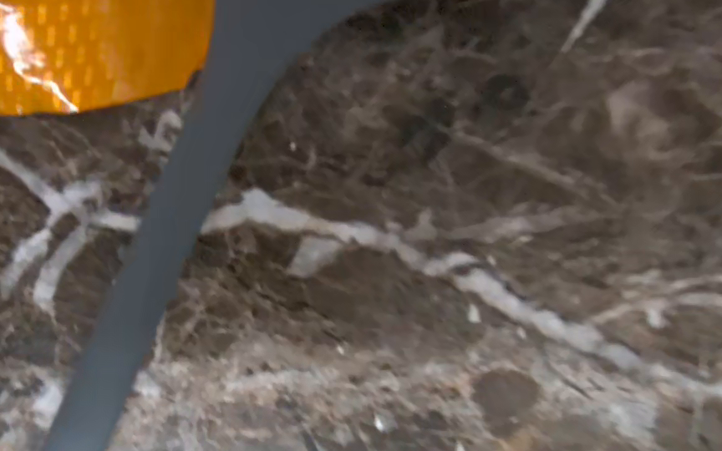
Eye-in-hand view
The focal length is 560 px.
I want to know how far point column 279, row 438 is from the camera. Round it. 5 inches.
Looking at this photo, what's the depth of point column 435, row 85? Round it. 5 inches.
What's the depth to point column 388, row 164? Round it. 5 inches.
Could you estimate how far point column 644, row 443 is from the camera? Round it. 6 inches.
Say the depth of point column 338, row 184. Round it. 5 inches.
